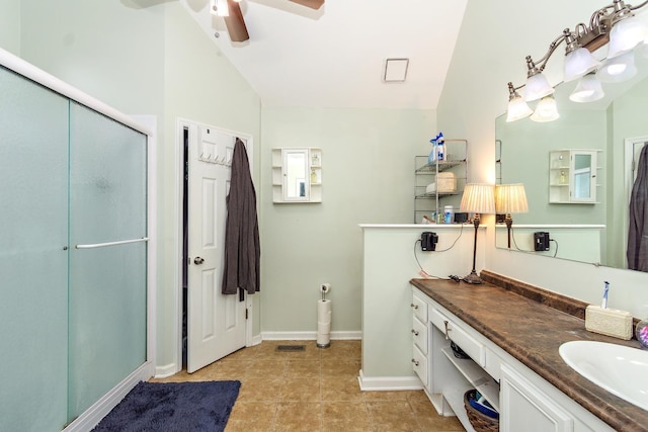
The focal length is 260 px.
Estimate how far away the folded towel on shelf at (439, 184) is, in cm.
239.3
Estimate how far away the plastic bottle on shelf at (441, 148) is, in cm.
232.8
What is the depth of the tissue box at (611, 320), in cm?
99.6
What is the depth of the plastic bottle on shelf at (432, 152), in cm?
239.8
